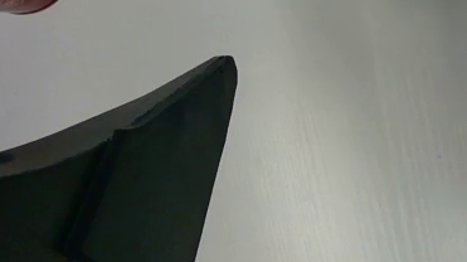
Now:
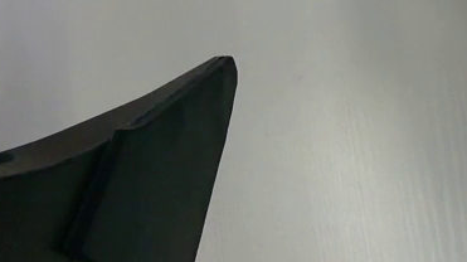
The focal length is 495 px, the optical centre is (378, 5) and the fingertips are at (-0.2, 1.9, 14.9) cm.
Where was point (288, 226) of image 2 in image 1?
[240, 246]
